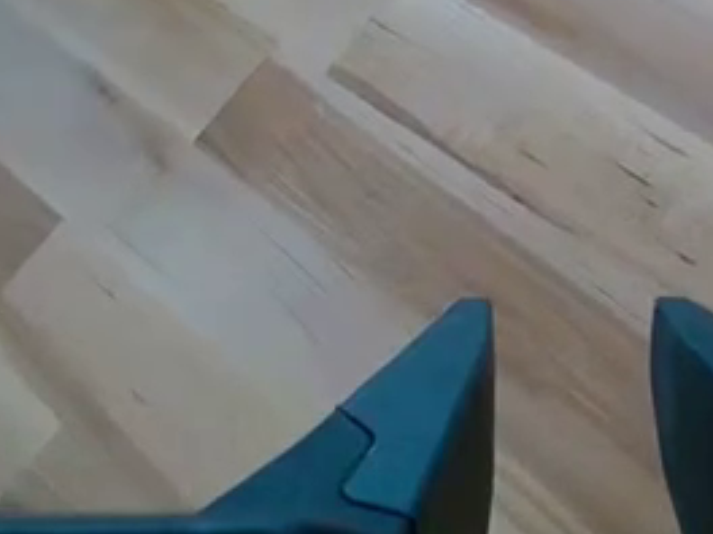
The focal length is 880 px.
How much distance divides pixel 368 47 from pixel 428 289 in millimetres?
86

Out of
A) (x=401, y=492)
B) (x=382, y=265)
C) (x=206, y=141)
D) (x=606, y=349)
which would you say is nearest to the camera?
(x=401, y=492)

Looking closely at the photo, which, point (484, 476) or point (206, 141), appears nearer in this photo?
point (484, 476)

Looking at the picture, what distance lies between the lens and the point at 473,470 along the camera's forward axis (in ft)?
0.27

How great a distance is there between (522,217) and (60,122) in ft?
0.54

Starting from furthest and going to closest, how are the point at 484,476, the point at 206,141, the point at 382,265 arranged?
the point at 206,141 → the point at 382,265 → the point at 484,476

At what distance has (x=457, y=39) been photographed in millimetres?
276

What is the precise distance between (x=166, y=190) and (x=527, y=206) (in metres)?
0.12

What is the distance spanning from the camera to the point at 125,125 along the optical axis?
0.31 m

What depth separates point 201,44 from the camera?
308mm

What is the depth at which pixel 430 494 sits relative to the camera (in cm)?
6.3

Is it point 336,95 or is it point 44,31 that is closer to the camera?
point 336,95

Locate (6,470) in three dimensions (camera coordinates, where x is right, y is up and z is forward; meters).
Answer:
(-0.100, -0.059, 0.283)

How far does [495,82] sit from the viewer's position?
267 millimetres

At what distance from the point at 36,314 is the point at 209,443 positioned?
75 millimetres

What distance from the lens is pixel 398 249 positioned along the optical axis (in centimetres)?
26.3

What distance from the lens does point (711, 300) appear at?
22.8 centimetres

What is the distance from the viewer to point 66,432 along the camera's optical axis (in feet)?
0.92

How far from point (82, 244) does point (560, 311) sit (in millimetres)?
155

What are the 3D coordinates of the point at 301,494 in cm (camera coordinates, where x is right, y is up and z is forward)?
(-0.3, -1.6, 6.3)

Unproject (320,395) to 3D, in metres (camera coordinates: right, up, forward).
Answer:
(-0.009, -0.036, 0.258)

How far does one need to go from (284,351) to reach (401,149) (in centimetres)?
7.0

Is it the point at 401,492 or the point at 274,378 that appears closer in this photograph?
the point at 401,492
